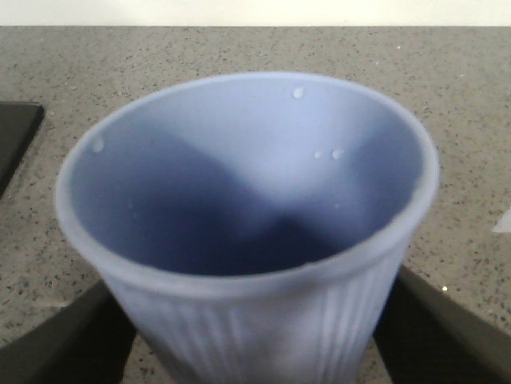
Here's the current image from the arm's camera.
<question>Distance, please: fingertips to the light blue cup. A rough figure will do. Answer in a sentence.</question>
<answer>It's 3 cm.</answer>
